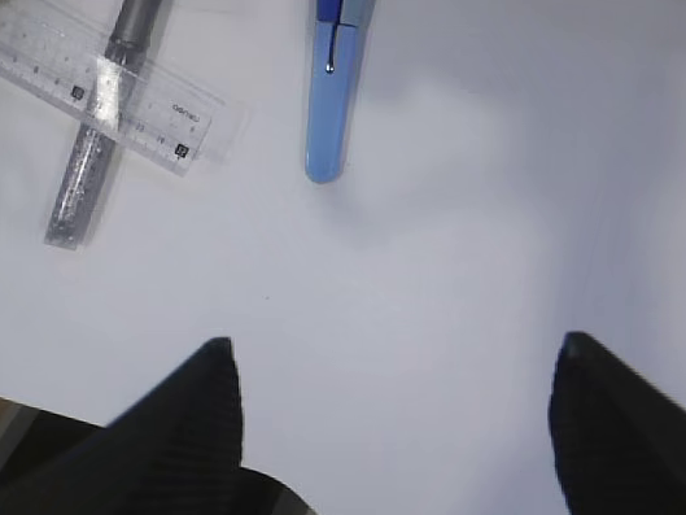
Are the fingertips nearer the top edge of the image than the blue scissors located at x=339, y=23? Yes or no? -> no
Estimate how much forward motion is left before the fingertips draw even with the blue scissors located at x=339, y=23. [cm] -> 18.1 cm
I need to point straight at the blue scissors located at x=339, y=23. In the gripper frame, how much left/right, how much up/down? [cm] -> 1.9 cm left; 3.7 cm up
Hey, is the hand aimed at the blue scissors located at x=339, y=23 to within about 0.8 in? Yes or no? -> no
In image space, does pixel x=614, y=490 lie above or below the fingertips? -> below
